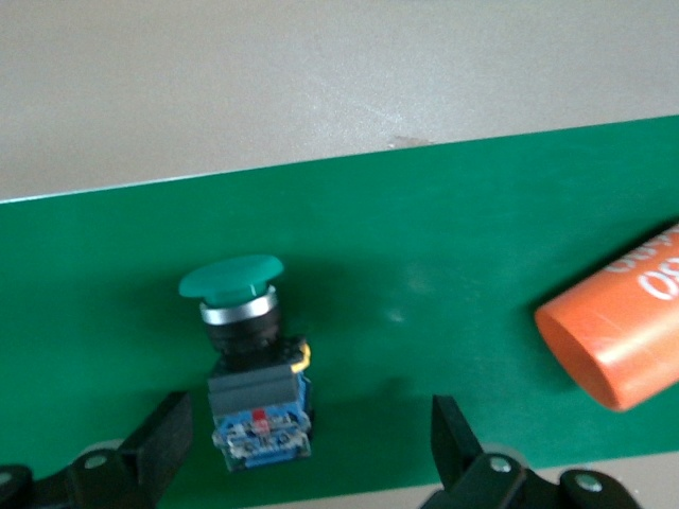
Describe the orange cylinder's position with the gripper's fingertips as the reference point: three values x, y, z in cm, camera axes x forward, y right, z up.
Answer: [-1.4, 10.9, 3.3]
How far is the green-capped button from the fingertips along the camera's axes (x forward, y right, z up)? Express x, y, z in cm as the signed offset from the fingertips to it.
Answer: [-1.1, -3.2, 5.0]
